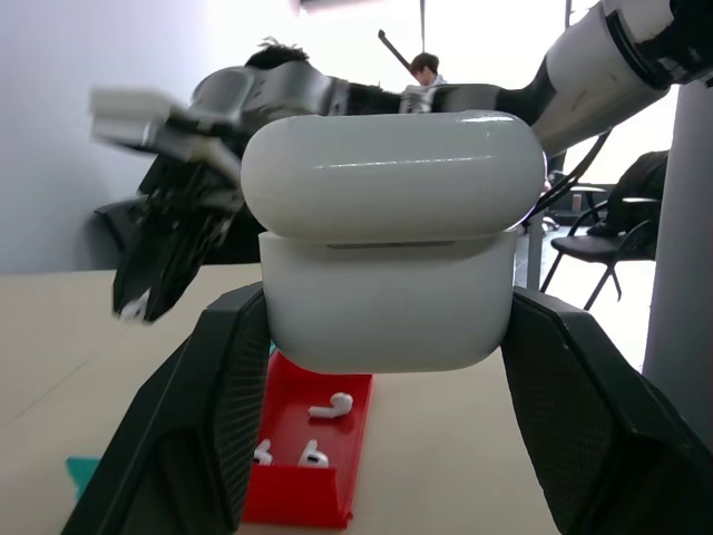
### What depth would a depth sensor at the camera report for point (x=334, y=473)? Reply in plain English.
Looks like 8.6in.

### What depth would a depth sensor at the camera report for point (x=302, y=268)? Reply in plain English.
Looks like 3.3in.

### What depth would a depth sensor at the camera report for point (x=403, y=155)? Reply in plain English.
Looks like 2.9in.

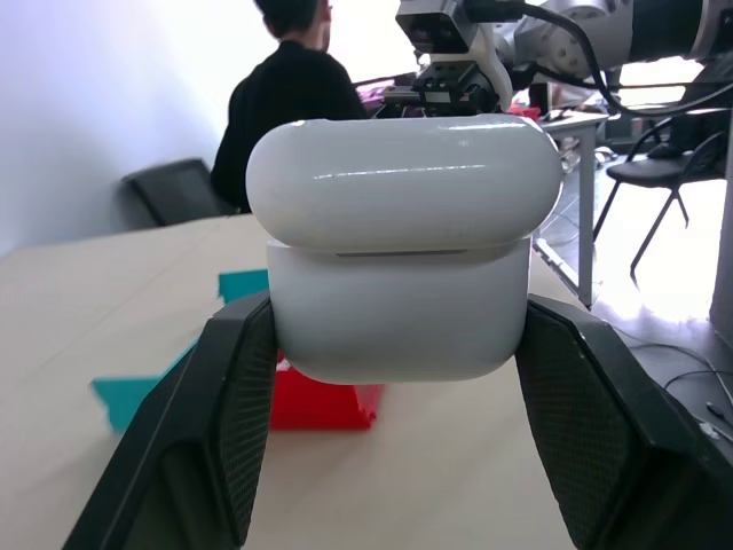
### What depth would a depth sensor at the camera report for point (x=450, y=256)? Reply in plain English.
Looks like 3.2in.

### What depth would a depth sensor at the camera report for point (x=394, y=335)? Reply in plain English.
Looks like 3.3in.

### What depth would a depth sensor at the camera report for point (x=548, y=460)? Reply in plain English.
Looks like 3.2in.

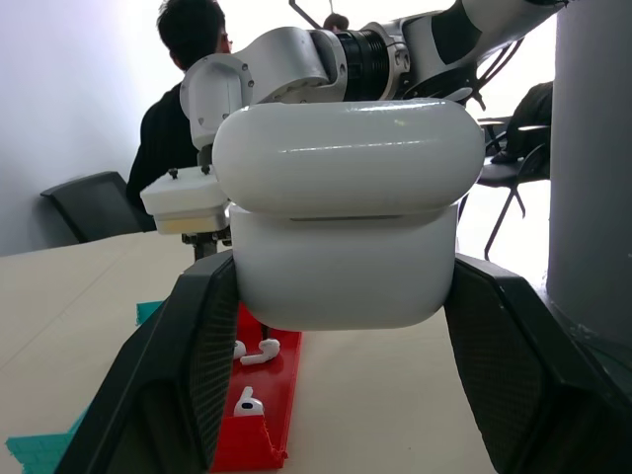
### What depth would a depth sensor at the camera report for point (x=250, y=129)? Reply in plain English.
Looks like 3.0in.

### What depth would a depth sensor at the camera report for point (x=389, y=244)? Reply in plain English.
Looks like 3.2in.

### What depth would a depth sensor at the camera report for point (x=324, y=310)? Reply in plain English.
Looks like 3.4in.

